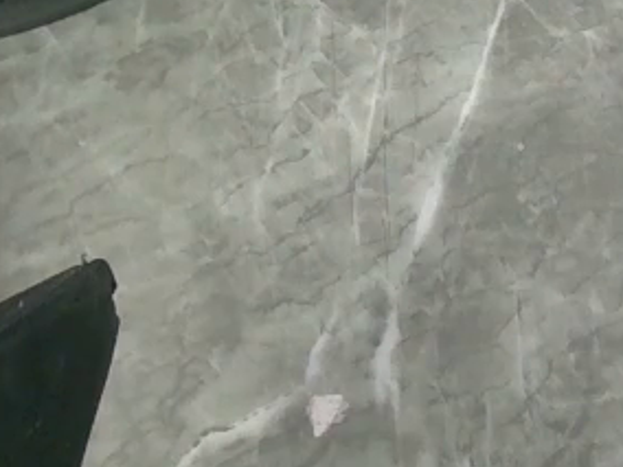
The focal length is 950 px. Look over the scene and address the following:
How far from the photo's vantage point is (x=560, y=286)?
0.221 metres

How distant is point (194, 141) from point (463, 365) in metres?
0.089

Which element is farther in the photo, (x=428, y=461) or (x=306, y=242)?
(x=306, y=242)

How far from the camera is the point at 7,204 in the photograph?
0.803 ft

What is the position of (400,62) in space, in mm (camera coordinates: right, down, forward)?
(24, -46, 252)

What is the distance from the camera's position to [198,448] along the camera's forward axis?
0.214 metres

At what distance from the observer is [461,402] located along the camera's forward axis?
0.696 feet

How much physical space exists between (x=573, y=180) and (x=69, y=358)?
0.140 m

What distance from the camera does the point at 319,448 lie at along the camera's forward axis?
21.1cm

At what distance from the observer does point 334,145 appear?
24.3cm

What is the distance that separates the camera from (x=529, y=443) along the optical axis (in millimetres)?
206

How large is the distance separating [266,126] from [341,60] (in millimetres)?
28

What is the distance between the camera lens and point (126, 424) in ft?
0.715

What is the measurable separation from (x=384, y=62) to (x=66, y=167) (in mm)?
86

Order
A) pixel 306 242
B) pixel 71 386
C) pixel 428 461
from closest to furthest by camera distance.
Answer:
pixel 71 386 → pixel 428 461 → pixel 306 242

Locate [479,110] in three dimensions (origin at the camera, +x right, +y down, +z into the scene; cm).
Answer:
(4.4, -3.2, 24.4)

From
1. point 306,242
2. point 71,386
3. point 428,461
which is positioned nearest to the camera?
point 71,386

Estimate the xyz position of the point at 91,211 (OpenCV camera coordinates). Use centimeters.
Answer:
(-5.3, -0.6, 24.2)

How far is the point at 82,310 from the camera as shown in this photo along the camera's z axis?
14.3cm

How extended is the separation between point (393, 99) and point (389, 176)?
0.023 m

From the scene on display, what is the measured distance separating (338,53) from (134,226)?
0.231ft
